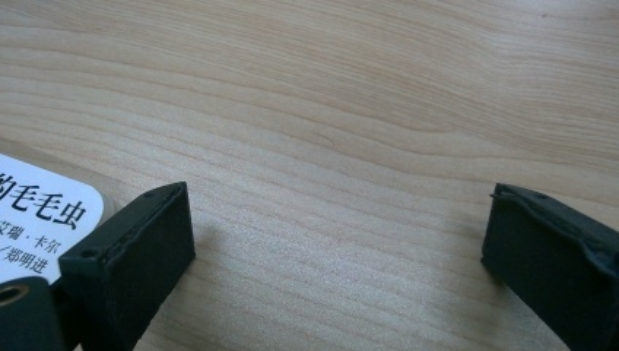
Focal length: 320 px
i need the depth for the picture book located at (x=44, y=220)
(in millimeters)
The range from the camera to the picture book located at (x=44, y=220) is 90 mm.
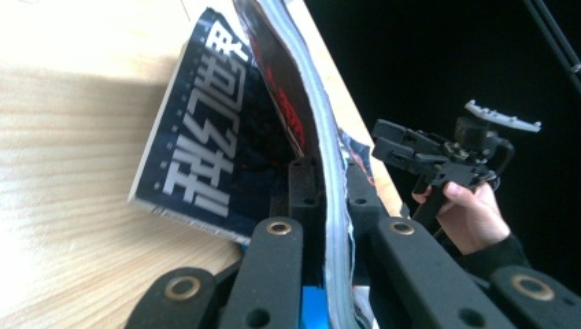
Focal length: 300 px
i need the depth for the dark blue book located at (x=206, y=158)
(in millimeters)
The range from the camera to the dark blue book located at (x=206, y=158) is 182 mm.
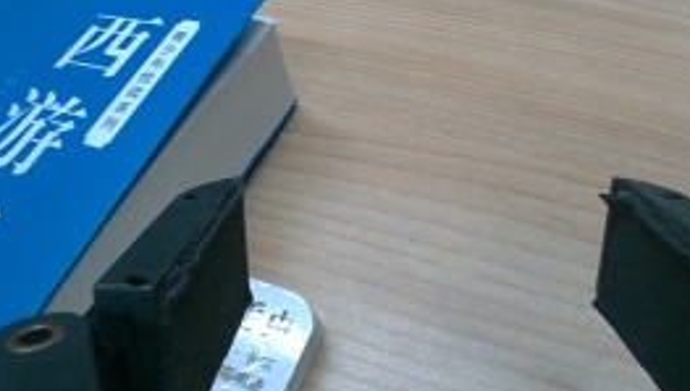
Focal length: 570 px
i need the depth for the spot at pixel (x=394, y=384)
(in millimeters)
The range from the camera to the spot at pixel (x=394, y=384) is 142 mm.
